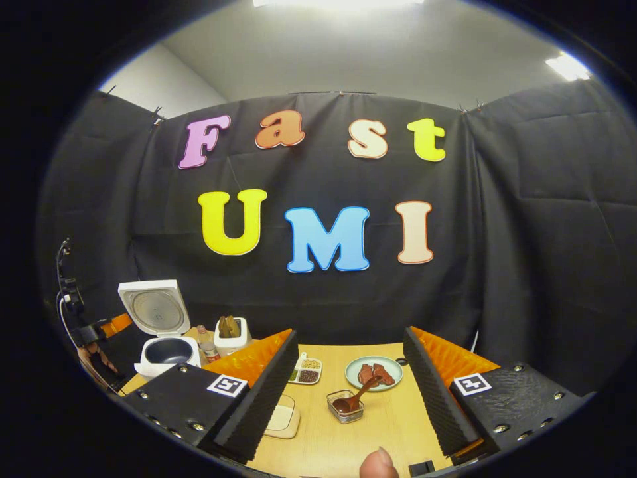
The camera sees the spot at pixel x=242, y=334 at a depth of 65.1 centimeters.
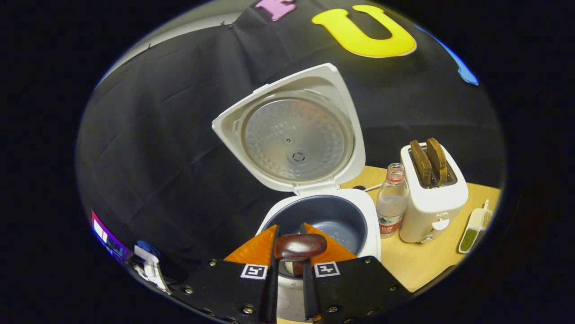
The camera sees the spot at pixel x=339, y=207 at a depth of 24.4 centimeters.
